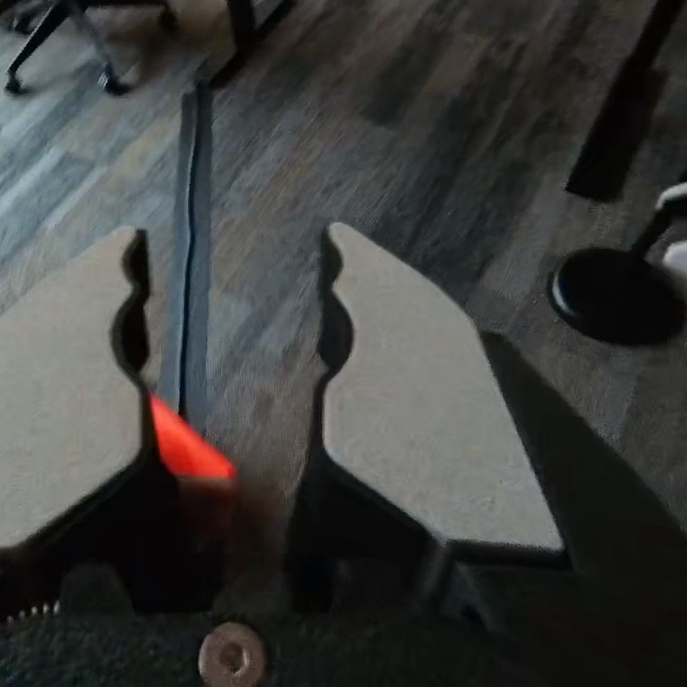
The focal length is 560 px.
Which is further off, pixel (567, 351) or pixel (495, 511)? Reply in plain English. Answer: Pixel (567, 351), it's more distant.
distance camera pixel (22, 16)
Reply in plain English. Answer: Close to 1.92 metres.
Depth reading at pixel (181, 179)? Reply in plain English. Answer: Estimated at 1.61 metres.
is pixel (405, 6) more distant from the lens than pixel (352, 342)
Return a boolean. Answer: true
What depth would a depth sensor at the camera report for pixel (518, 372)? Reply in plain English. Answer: Estimated at 0.09 metres.
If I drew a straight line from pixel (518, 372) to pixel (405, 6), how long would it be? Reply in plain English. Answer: 2.24 metres or so.
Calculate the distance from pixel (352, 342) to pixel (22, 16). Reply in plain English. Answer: Roughly 2.60 metres in a straight line.
